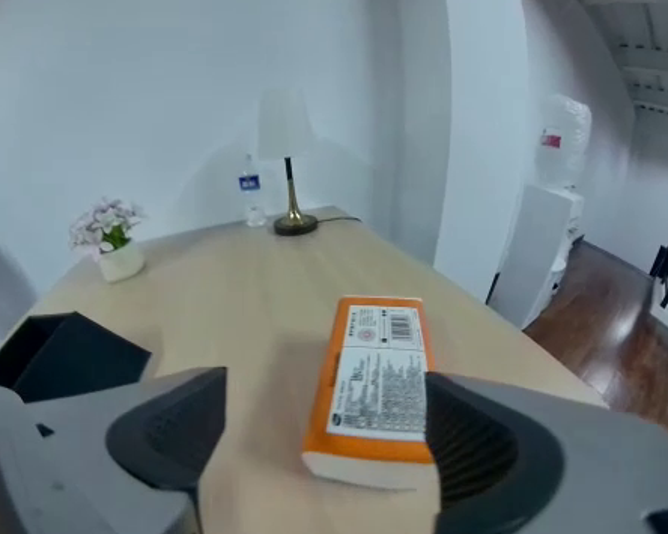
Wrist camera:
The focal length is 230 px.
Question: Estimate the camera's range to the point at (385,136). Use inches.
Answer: 31.1 inches

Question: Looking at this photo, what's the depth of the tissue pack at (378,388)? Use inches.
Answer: 5.9 inches

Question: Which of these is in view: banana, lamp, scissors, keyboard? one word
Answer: Lamp

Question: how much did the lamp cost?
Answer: can't tell from a photo

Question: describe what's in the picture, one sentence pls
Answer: A gripper's two dark-padded fingers reach over a light wood table holding an orange and white pack with a printed label, a lamp, a clear bottle, a small potted flower plant and a dark box, with a water dispenser off to the right.

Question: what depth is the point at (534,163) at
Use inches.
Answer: 34.8 inches

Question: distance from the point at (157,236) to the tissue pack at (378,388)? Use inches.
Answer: 33.0 inches

